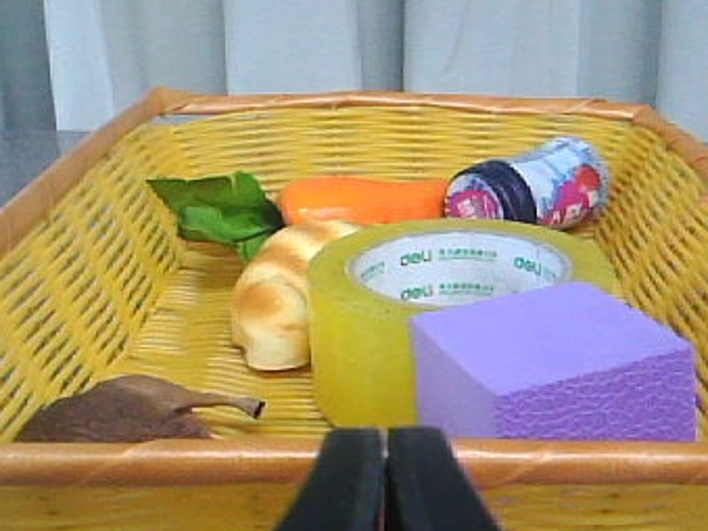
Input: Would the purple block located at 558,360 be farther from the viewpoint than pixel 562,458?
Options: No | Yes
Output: Yes
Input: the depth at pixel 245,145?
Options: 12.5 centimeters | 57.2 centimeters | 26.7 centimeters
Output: 57.2 centimeters
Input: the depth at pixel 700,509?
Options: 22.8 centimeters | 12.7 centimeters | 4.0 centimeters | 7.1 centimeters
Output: 22.8 centimeters
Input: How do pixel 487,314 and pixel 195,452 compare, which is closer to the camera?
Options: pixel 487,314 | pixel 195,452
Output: pixel 195,452
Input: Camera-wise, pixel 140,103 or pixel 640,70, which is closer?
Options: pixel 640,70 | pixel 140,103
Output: pixel 140,103
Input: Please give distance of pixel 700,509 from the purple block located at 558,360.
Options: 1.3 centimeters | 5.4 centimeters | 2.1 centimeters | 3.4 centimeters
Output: 5.4 centimeters
